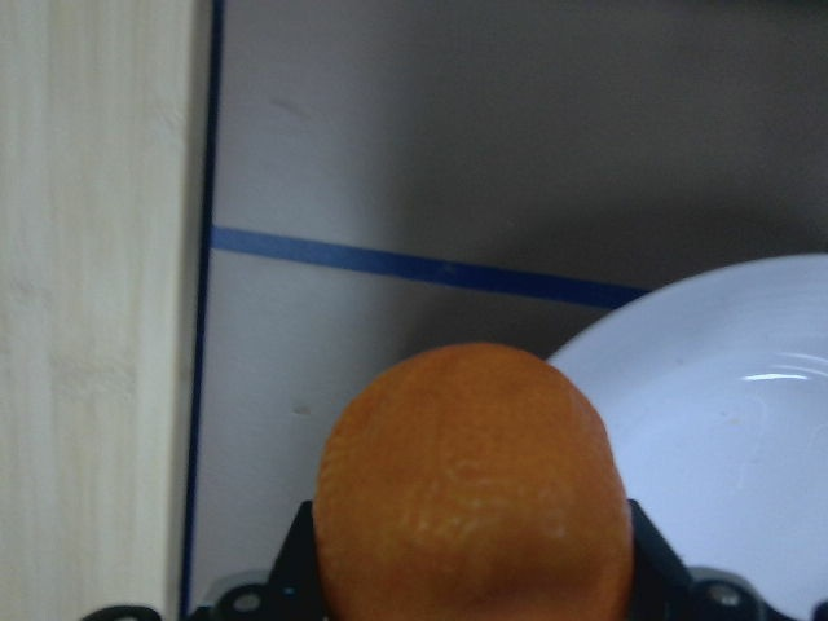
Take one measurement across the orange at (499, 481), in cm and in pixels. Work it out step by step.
Actual size ≈ 6.2 cm
Endpoints: (317, 481), (620, 481)
Apparent size = 620 − 317 = 303 px
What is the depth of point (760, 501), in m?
0.242
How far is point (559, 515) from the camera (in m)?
0.107
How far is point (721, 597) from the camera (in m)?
0.105
